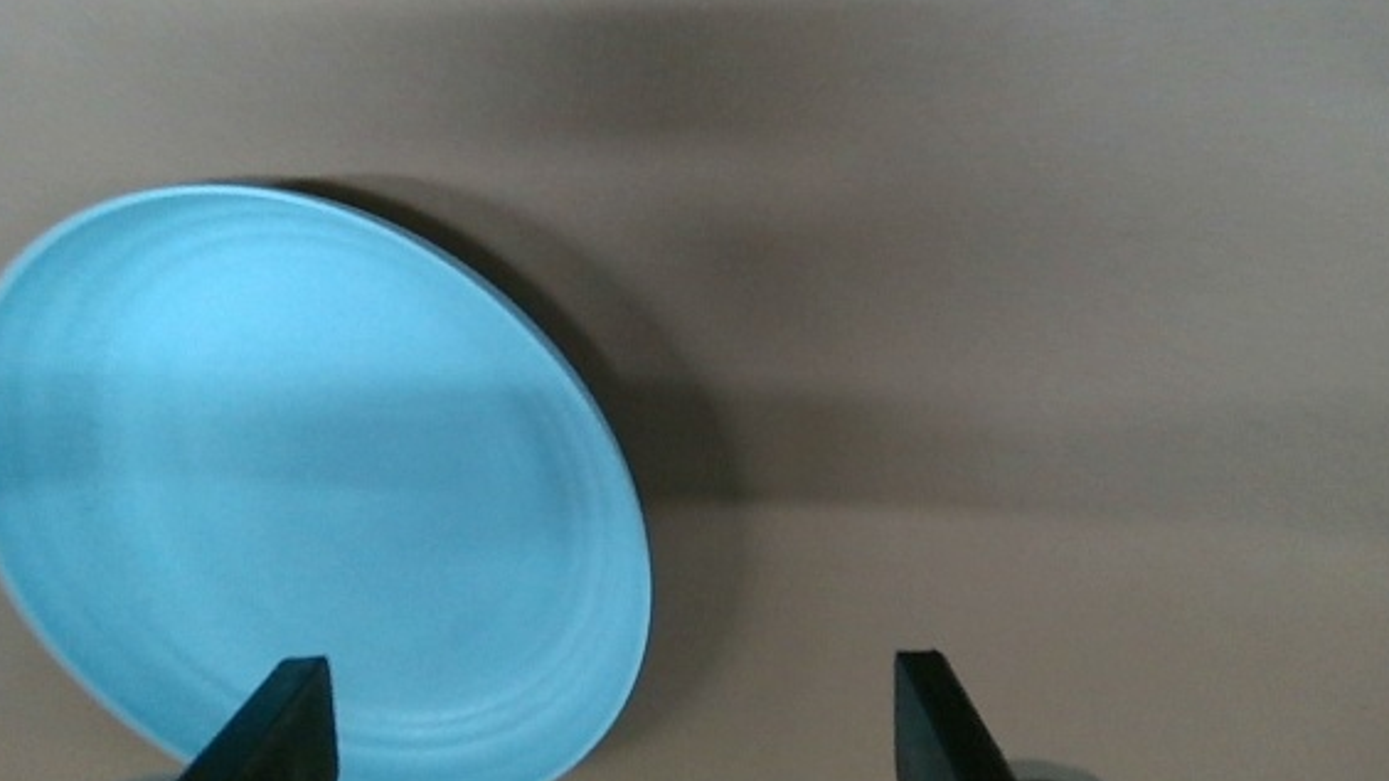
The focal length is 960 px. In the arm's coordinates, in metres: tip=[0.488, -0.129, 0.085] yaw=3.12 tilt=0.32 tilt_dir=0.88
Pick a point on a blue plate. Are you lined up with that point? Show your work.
Blue plate: pixel (262, 432)
Spot straight below the gripper: (705, 426)
Gap right in the image ≈ -0.128 m
Gap up in the image ≈ -0.012 m
Image right, in the arm's axes = (cos(yaw), sin(yaw)) = (cos(3.12), sin(3.12)) = (-1.000, 0.022)
Image up, in the arm's axes = (-sin(yaw), cos(yaw)) = (-0.022, -1.000)
Move = gap right · image right + gap up · image up = -0.128 · (-1.000, 0.022) + (-0.012) · (-0.022, -1.000) = (0.128, 0.009) m
New position = tip + move = (0.488, -0.129) + (0.128, 0.009) = (0.616, -0.120) m
Length of the move = √(0.128² + 0.009²) = 0.128 m
Lined up (within 0.02 m)? 0.128 ≥ 0.02, so no
